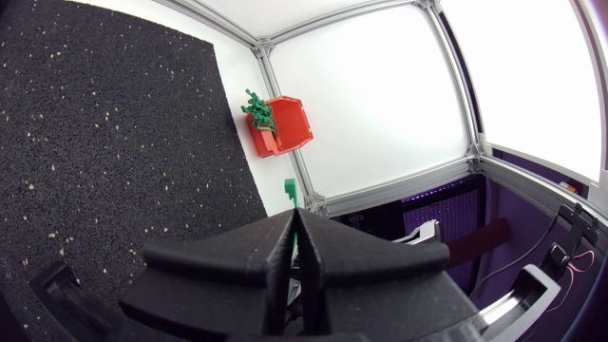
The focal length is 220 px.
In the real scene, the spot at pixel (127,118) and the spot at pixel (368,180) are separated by 0.819 meters, point to point.
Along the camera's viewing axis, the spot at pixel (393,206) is 1.871 meters out.
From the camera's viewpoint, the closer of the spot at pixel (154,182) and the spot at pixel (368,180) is the spot at pixel (154,182).
